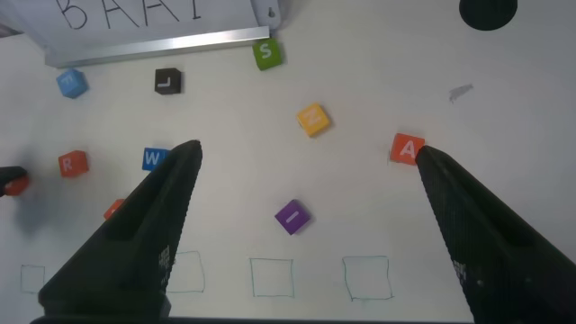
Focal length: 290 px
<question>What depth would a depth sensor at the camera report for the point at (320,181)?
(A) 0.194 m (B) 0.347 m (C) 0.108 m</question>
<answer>B</answer>
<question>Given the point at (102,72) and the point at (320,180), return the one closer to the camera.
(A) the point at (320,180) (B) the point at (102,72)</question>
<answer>A</answer>
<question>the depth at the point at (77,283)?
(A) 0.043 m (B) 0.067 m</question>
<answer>B</answer>
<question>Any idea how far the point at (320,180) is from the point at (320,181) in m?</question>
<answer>0.001 m.</answer>
